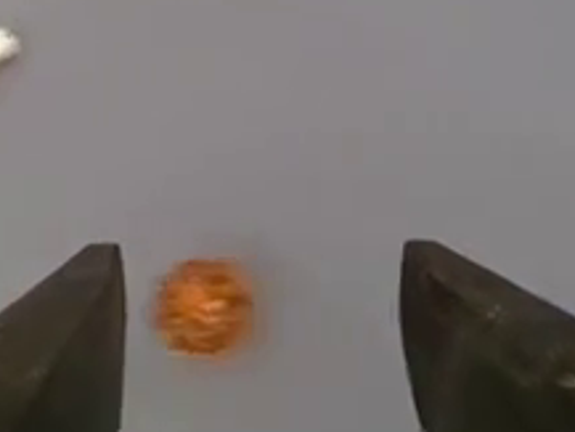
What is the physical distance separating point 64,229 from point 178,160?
3.5 centimetres

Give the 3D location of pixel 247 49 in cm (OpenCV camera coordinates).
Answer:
(-1.0, -4.3, 21.7)

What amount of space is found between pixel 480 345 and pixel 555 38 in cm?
13.7

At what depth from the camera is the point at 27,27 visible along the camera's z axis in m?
0.226

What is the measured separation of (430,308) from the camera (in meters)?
0.104

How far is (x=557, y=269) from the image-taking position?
0.202 meters

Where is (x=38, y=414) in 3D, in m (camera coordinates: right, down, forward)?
(-0.019, 0.015, 0.067)

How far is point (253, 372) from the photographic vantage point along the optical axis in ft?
0.684

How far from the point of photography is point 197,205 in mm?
214

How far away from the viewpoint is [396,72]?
0.212 meters

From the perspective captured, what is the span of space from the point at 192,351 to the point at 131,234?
0.033 m

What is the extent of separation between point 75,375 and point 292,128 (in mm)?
143

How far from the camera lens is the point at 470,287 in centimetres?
9.4

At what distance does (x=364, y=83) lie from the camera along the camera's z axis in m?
0.213

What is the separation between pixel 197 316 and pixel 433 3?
95 mm

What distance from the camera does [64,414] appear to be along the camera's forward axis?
7.4 cm

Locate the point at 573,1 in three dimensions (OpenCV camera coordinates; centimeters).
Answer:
(6.7, -5.1, 20.8)

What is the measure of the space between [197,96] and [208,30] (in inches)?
0.70
